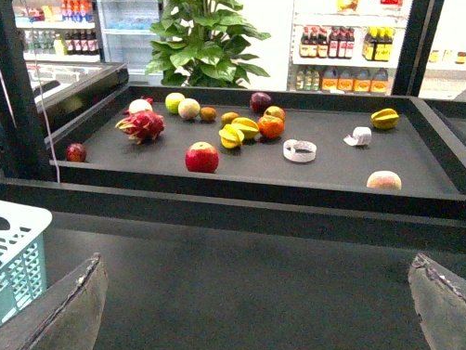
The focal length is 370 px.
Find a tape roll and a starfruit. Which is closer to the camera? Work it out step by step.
Tape roll: at (291, 147), depth ≈ 114.7 cm
Starfruit: at (384, 119), depth ≈ 128.9 cm
Depths: 114.7 < 128.9
Closer: tape roll
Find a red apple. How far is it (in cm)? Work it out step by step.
Location: (201, 159)
Edge pixels: (185, 157), (218, 157)
Size in the image = 218 − 185 = 33 px
Real size ≈ 9.2 cm
Depth = focal length × real size / size in the image = 370 × 9.2 / 33 = 103.2 cm
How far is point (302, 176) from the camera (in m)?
1.03
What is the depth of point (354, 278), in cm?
69.6
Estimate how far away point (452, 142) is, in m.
1.06
